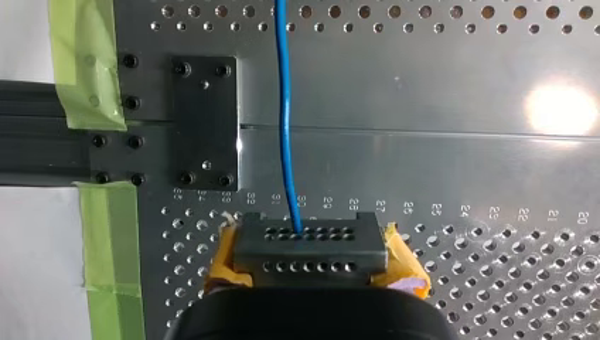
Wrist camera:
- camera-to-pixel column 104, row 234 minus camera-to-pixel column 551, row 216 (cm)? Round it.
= 5
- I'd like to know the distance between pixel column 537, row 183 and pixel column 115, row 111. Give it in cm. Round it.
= 31
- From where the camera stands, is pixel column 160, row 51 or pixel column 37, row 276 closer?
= pixel column 160, row 51
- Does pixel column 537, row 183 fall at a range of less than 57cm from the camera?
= yes
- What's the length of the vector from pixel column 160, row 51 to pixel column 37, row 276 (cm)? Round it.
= 23
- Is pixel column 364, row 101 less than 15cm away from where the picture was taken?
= no
